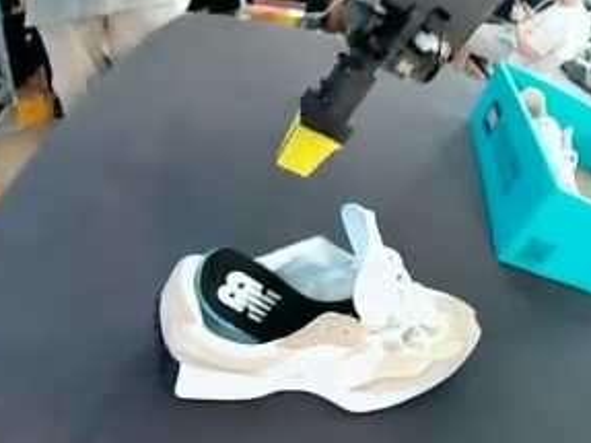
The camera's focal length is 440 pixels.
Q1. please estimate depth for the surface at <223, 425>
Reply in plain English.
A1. I'd estimate 0.328 m.

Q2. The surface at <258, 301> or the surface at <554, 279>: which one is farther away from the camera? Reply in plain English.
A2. The surface at <554, 279> is further away.

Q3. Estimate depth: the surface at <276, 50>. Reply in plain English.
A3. Close to 0.825 m.

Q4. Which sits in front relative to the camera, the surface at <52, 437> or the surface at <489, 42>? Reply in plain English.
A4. That would be the surface at <52, 437>.

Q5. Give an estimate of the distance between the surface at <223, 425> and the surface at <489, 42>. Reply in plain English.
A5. approx 2.374 m

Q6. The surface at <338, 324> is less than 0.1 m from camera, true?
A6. no

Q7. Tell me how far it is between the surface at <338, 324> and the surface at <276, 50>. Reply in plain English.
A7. Around 0.682 m, point to point.

